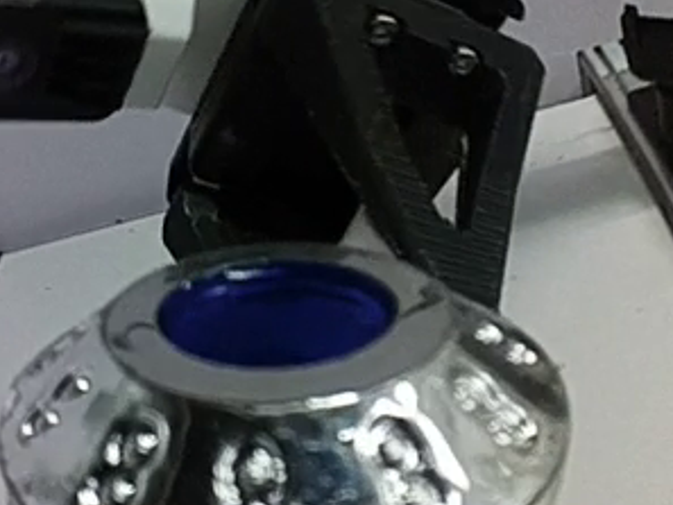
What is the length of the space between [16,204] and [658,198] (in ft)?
2.324

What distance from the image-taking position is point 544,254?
1.981ft

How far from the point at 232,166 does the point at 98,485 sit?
13.5 cm

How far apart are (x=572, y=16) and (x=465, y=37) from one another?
2.042 feet

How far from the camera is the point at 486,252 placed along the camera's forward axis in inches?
6.15

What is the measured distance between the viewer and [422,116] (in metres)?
0.175

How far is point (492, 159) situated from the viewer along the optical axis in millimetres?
168

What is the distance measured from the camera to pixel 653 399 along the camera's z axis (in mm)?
472

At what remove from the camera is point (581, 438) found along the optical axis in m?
0.470

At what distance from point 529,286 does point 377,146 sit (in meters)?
0.459

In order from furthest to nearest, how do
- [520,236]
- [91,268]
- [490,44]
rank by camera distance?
[91,268], [520,236], [490,44]

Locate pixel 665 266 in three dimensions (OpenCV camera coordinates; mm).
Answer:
(249, 15, 551)

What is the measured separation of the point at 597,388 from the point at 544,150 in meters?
0.281

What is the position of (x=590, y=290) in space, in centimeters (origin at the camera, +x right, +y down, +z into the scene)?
(19.0, 3.2, 56.0)

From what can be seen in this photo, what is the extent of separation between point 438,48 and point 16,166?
781 mm

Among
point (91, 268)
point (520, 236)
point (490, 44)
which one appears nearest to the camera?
point (490, 44)

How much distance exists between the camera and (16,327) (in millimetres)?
761

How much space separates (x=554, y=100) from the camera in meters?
0.778

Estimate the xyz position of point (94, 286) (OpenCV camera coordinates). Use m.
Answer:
(-0.250, 0.038, 0.773)

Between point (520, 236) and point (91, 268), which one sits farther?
point (91, 268)

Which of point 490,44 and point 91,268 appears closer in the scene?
point 490,44

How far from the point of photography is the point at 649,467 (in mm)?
436
